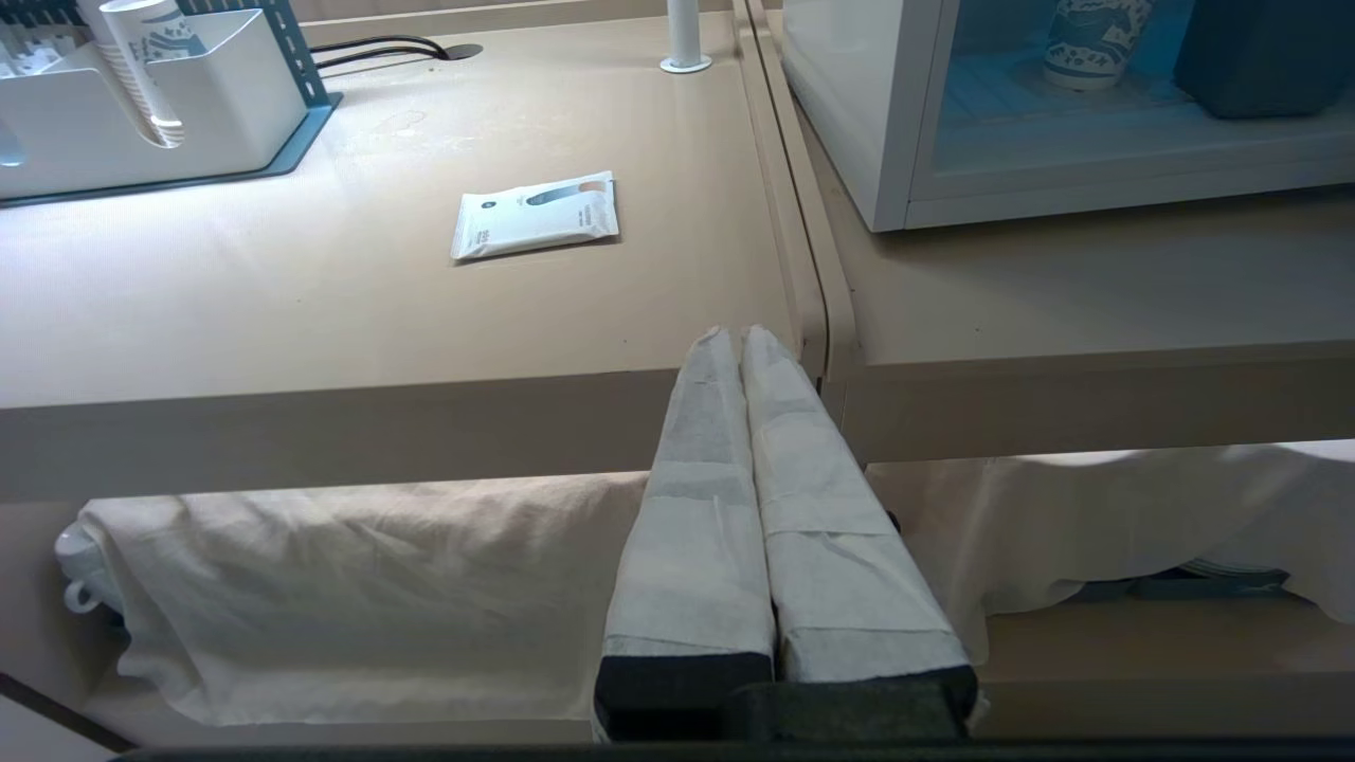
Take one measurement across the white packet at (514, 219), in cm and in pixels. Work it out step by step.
True size ≈ 12.4 cm
Opposite edges: (454, 230), (614, 203)
Apparent size = √((614 - 454)² + (230 - 203)²) = 162 px
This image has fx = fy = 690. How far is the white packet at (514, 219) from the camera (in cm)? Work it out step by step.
Depth = focal length × true size / apparent size = 690 × 12.4 / 162 = 52.8 cm
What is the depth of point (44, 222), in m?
0.610
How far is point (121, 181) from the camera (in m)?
0.636
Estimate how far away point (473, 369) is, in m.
0.418
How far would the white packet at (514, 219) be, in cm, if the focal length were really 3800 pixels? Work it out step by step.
Depth = focal length × true size / apparent size = 3800 × 12.4 / 162 = 290.9 cm
